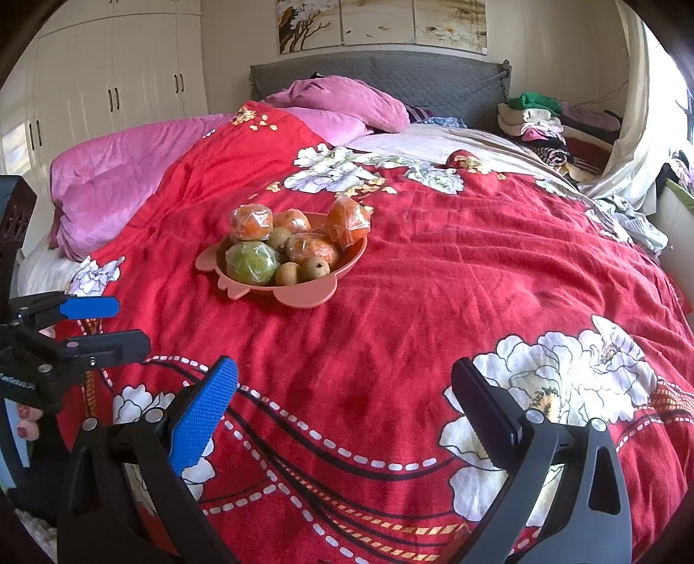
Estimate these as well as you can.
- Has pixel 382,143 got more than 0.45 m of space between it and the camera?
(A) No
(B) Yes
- (B)
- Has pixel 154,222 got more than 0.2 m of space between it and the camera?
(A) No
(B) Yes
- (B)
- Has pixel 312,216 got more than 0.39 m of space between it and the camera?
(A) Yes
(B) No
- (B)
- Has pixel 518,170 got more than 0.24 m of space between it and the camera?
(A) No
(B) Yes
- (B)
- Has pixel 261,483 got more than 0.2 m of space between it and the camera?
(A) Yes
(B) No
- (B)
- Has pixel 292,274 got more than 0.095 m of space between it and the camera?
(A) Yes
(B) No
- (A)
